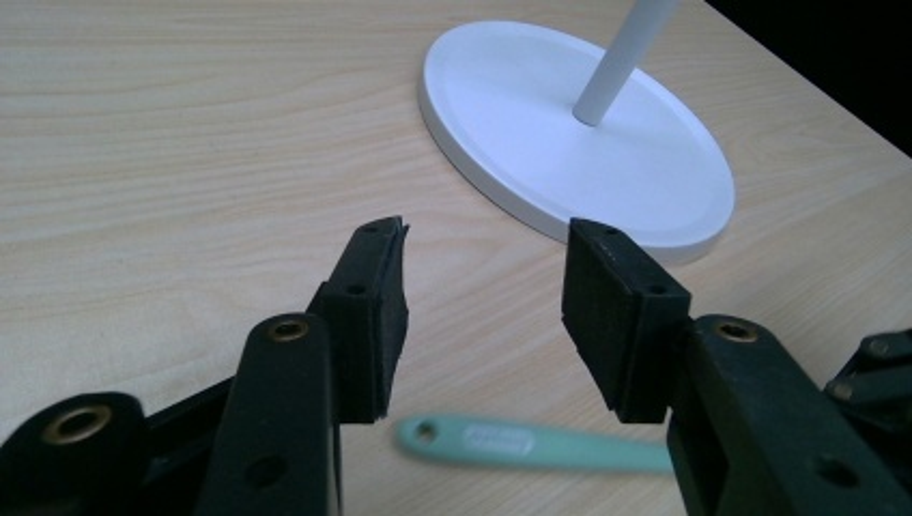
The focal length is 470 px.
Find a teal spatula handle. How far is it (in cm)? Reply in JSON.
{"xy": [450, 437], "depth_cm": 15.0}
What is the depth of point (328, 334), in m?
0.07
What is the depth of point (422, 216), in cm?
21.4
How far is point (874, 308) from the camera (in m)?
0.28
